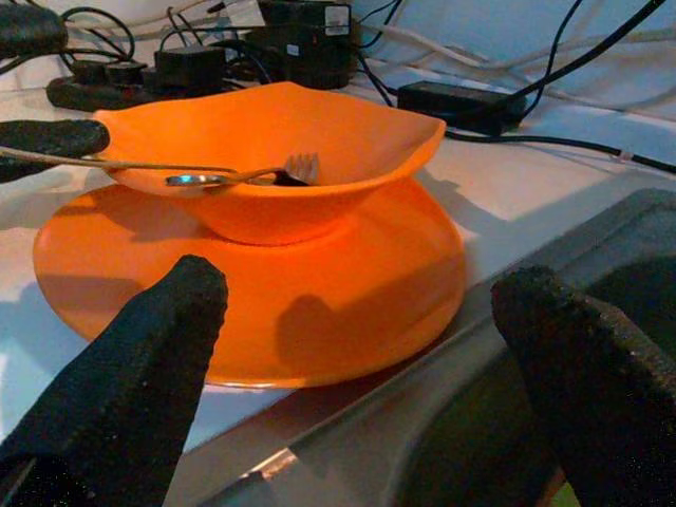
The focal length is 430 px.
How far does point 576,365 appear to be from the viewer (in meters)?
0.074

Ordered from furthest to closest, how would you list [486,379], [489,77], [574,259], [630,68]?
[489,77]
[630,68]
[574,259]
[486,379]

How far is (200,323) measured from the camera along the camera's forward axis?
0.080 metres

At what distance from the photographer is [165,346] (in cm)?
6.6

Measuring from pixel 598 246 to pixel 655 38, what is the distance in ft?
0.690

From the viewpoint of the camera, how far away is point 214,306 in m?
0.088

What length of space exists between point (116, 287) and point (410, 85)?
0.408 metres

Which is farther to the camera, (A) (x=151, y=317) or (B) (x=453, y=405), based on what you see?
(B) (x=453, y=405)

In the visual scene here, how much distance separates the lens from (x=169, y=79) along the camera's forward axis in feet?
1.402

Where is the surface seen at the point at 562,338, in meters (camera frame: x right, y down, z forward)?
(0.041, 0.017, 0.077)

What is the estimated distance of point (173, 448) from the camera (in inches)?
2.83

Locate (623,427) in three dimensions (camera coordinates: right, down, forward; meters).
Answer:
(0.043, 0.027, 0.064)

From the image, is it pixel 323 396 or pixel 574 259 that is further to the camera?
pixel 574 259

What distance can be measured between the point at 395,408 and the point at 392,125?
174 mm

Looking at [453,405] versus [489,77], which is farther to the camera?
[489,77]

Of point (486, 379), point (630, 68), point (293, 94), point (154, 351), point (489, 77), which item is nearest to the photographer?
point (154, 351)

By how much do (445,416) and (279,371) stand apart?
67 millimetres

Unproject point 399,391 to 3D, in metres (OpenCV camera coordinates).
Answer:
(0.023, 0.055, 0.163)

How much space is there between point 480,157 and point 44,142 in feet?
1.075

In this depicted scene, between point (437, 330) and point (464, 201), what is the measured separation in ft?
0.532

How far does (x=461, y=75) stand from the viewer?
0.490m

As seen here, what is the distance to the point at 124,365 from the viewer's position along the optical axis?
60 millimetres

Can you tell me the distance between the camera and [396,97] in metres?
0.526
